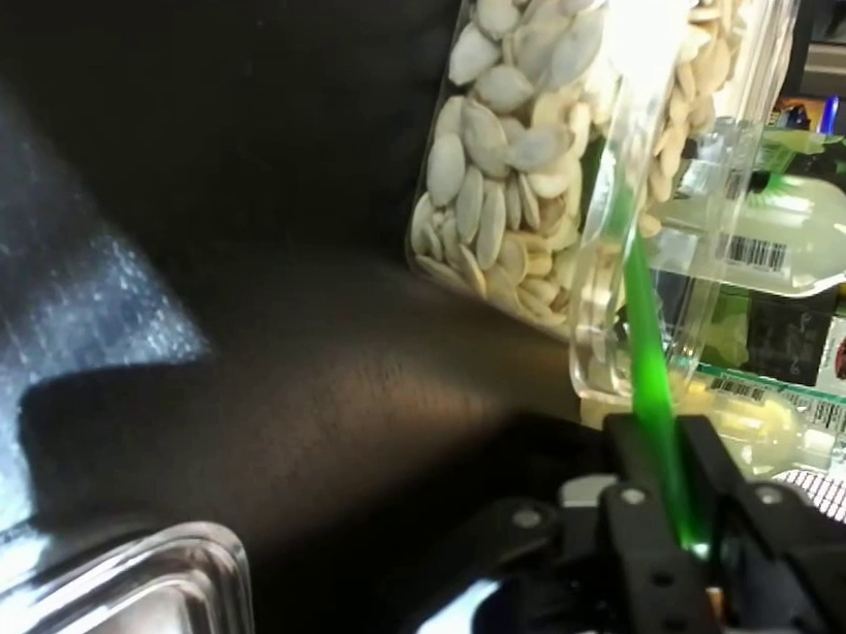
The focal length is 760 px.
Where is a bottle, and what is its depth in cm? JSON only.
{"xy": [804, 246], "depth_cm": 29.9}
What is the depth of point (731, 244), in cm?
30.5
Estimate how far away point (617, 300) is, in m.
0.193
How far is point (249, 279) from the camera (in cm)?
16.4
